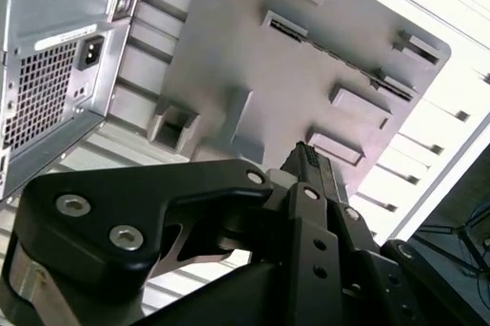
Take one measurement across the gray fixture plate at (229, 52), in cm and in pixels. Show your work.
Real size: about 21.7 cm
Edges: (180, 37), (407, 116)
Size in pixels = sqrt((407 - 180)^2 + (116 - 37)^2) = 240 px
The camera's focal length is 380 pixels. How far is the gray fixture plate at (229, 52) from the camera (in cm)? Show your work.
Depth = focal length * real size / size in pixels = 380 * 21.7 / 240 = 34.4 cm
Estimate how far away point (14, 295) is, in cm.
8.5
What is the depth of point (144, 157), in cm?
39.1
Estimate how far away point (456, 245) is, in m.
1.363
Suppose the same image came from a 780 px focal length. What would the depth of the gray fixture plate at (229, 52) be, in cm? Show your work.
Depth = focal length * real size / size in pixels = 780 * 21.7 / 240 = 70.5 cm
